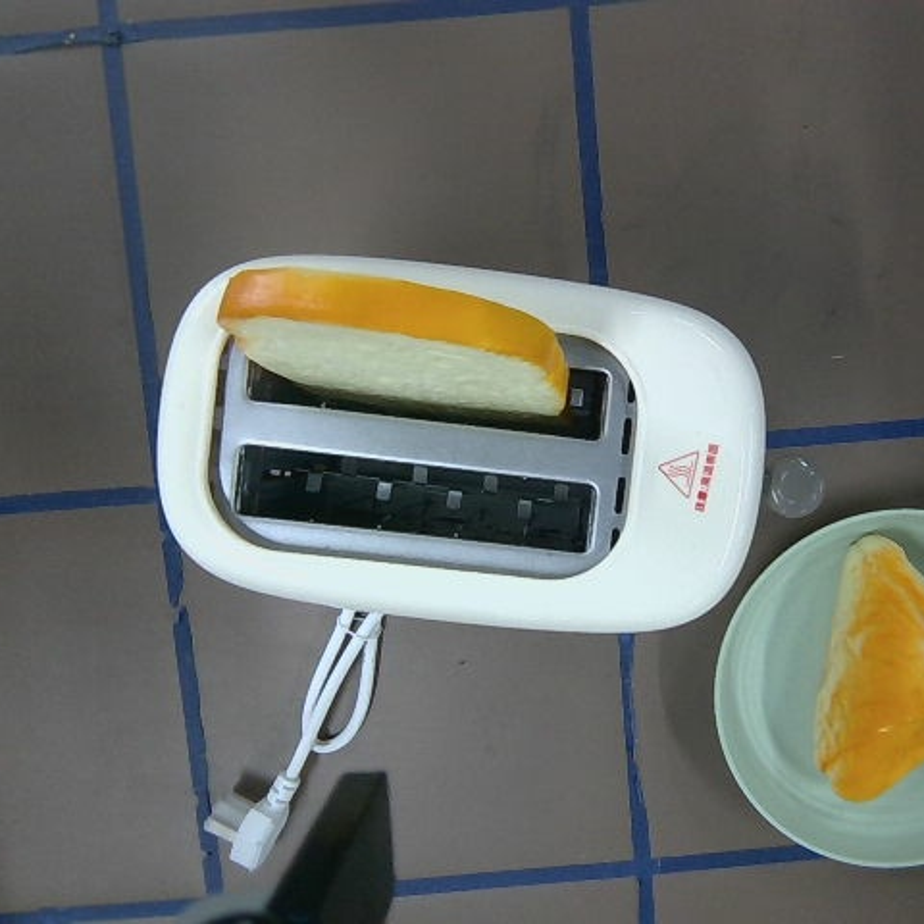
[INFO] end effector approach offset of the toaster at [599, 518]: 0.173 m
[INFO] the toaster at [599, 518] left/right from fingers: left 0.009 m
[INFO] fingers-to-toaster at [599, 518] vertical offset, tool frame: up 0.018 m
